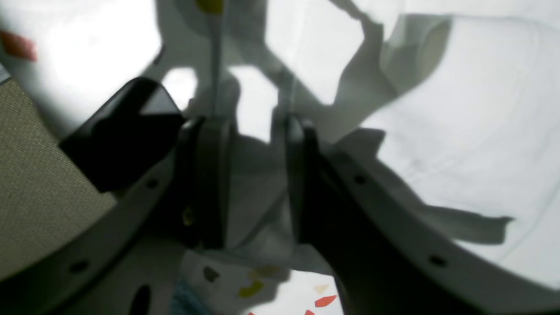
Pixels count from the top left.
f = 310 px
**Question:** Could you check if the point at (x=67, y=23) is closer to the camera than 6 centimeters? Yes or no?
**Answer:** No

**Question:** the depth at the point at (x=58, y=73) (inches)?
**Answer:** 3.8 inches

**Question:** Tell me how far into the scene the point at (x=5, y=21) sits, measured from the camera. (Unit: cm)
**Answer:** 8.7 centimeters

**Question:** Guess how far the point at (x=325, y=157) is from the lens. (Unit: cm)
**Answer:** 8.9 centimeters

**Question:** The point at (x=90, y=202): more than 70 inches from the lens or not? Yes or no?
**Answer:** No

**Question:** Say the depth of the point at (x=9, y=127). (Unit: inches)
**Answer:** 24.9 inches

